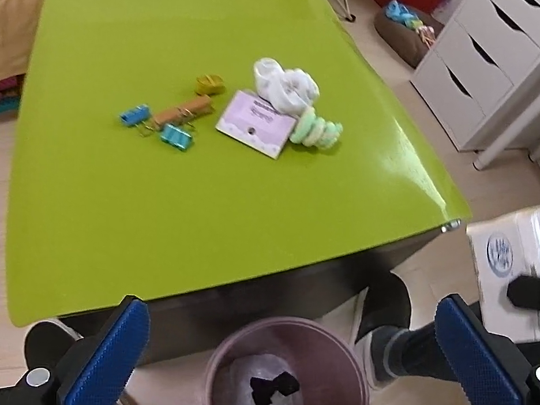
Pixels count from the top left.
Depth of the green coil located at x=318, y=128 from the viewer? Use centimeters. 32.8 cm
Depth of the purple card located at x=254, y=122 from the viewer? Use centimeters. 32.5 cm
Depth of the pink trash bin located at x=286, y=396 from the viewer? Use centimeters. 53.6 cm
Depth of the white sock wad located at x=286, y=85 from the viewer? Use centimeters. 32.4 cm
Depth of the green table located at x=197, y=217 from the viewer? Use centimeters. 27.3 cm
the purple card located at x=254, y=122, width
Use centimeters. 4.6 cm
